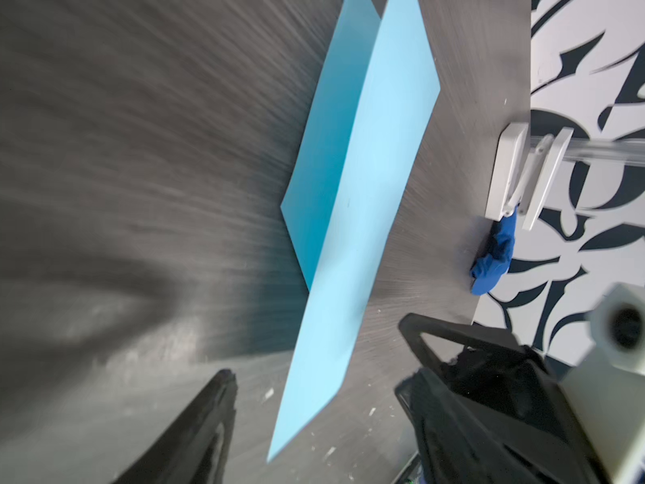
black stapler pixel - No black stapler in this image
estimated depth of the spot at pixel (171, 274) - 9.7 cm
